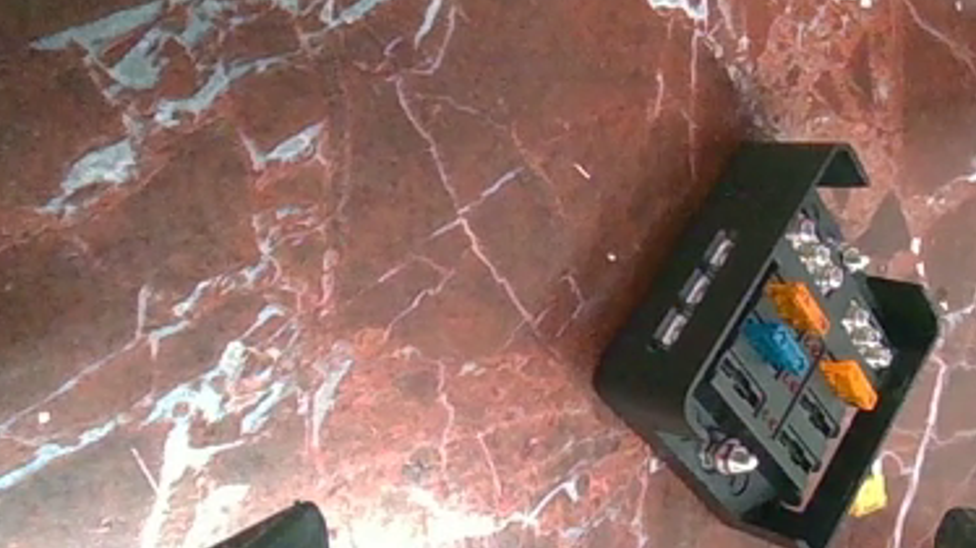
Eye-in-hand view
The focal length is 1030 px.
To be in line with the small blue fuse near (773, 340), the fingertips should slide 0.042 m right.
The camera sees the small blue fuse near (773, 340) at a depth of 0.259 m.
